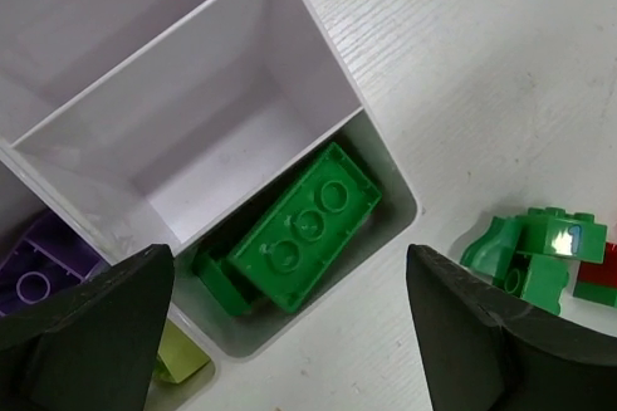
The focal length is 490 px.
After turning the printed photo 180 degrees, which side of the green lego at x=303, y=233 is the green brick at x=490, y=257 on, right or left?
left
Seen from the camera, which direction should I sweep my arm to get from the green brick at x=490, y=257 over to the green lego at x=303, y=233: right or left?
left
